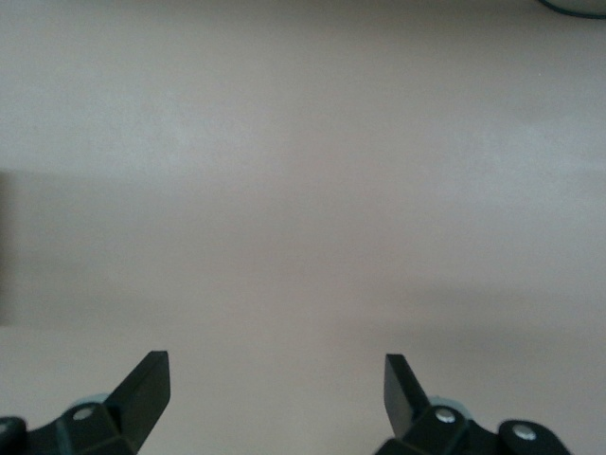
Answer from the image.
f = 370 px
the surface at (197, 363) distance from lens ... 59.7 centimeters
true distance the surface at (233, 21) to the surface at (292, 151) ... 21.2 centimeters
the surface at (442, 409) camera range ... 10.7 centimeters
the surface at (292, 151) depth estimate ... 56.1 centimeters
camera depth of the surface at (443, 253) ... 56.9 centimeters
